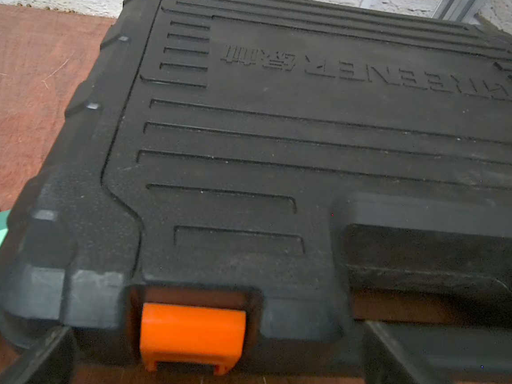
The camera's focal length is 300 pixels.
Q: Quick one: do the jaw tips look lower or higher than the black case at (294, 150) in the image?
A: In the image, the jaw tips appear lower than the black case at (294, 150).
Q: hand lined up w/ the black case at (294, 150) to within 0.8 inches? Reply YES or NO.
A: NO
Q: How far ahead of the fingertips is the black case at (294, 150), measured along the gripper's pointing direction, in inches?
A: 2.7 inches from the fingertips.
